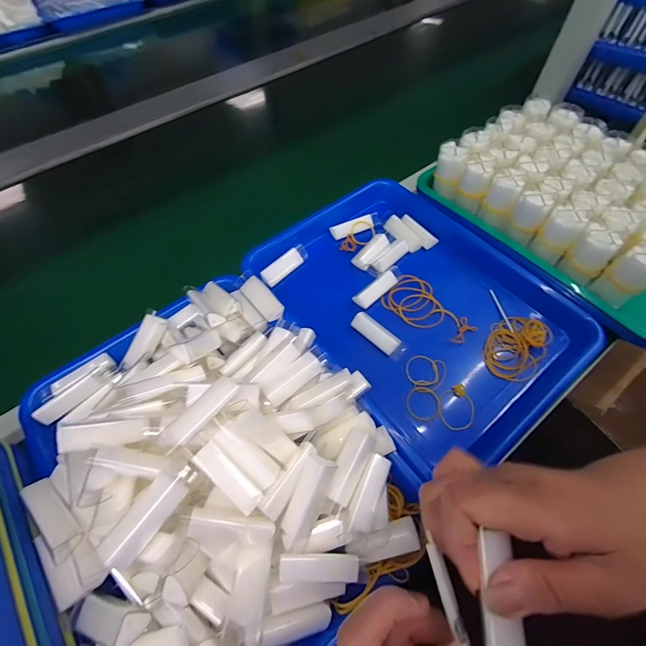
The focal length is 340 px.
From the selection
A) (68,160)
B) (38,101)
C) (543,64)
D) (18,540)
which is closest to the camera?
(18,540)

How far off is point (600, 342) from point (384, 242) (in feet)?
0.816

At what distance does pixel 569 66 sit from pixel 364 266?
0.469 m

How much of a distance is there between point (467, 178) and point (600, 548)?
0.376 metres

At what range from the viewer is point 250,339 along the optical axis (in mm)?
348

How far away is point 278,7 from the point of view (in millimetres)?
1054

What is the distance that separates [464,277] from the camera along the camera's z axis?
0.419m

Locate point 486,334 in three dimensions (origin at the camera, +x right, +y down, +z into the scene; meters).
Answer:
(0.178, 0.013, 0.370)

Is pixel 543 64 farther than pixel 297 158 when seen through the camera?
No

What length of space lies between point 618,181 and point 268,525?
1.586 feet

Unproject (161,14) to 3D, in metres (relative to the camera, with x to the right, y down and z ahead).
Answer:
(-0.427, -0.815, 0.898)

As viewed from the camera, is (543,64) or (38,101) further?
(38,101)

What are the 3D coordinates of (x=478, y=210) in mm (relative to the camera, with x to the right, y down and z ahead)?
(192, -139, 421)

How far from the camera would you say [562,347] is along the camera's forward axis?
1.146ft

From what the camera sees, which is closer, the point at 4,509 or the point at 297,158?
the point at 4,509

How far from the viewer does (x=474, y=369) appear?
35.0 cm

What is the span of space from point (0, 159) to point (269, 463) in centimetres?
169.1

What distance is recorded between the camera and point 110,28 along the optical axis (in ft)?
2.850

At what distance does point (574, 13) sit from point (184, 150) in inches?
64.64

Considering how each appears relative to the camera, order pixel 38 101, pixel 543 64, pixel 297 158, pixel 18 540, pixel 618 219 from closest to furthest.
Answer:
pixel 18 540 < pixel 618 219 < pixel 543 64 < pixel 297 158 < pixel 38 101

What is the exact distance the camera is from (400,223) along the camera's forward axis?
440 mm

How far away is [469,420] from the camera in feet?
1.062

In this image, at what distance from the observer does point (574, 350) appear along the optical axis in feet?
1.132
